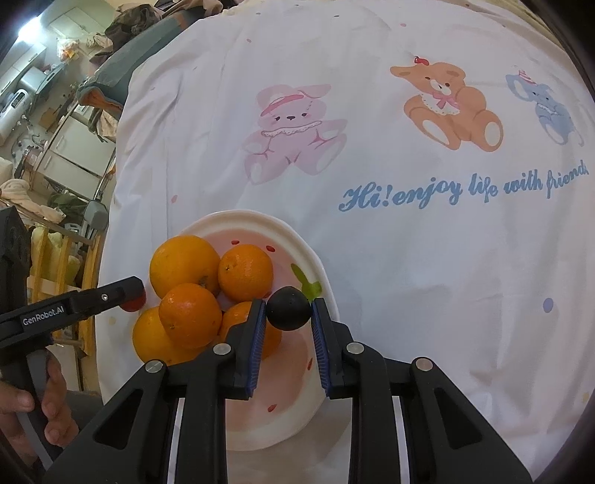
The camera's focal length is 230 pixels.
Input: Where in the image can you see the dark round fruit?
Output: (289, 308)
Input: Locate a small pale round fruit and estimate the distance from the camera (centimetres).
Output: This image doesn't seem to have a small pale round fruit in it.
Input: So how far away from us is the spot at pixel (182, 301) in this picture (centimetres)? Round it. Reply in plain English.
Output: The depth of the spot at pixel (182, 301) is 13 cm.
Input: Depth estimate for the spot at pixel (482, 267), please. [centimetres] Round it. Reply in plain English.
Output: Seen from the camera, the spot at pixel (482, 267) lies at a depth of 11 cm.
